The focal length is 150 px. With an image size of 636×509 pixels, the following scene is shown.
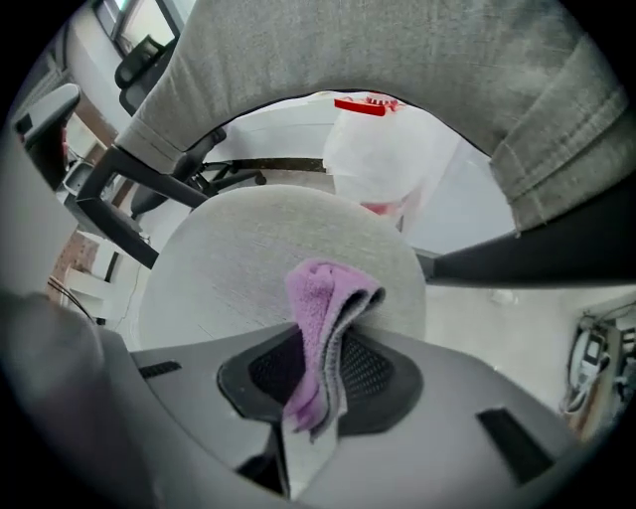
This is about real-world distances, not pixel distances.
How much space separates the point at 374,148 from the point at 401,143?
0.068m

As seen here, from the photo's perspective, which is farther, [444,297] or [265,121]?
[265,121]

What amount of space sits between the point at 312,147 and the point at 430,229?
27.55 inches

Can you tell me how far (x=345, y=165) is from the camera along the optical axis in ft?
1.114

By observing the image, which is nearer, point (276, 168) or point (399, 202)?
point (399, 202)

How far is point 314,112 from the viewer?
54.5cm

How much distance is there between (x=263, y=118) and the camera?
61.2 cm

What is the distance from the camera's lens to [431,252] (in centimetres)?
59.6

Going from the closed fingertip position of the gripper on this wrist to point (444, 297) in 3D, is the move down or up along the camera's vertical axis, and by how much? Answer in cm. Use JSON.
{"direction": "down", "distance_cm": 14.6}

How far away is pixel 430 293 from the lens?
53.7 cm

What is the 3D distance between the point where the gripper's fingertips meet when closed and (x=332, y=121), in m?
0.792

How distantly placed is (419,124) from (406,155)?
81 mm

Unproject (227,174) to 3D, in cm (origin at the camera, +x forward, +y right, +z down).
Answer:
(101.7, -77.6, -62.3)

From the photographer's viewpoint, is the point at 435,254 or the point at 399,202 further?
the point at 435,254

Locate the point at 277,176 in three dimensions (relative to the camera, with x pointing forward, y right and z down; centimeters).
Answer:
(91.9, -30.0, -50.1)

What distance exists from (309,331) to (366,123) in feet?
1.268

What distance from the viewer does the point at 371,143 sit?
28.8 cm

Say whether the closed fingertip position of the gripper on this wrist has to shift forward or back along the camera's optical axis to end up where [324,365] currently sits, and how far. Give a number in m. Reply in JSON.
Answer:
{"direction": "back", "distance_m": 0.022}

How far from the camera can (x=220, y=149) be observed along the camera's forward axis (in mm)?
828

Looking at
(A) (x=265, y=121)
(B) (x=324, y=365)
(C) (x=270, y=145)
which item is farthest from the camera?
(C) (x=270, y=145)

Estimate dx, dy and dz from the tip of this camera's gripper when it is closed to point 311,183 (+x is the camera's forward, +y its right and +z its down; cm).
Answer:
(74.7, -6.0, -46.1)

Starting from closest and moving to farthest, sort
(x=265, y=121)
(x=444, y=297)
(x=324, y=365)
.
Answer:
(x=324, y=365) < (x=444, y=297) < (x=265, y=121)

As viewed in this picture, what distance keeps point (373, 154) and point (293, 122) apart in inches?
22.96

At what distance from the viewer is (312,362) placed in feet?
0.282

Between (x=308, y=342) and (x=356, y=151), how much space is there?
0.377 metres

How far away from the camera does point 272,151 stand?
0.787 m

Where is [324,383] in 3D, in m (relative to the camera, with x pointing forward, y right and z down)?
(0.082, 0.001, 0.090)
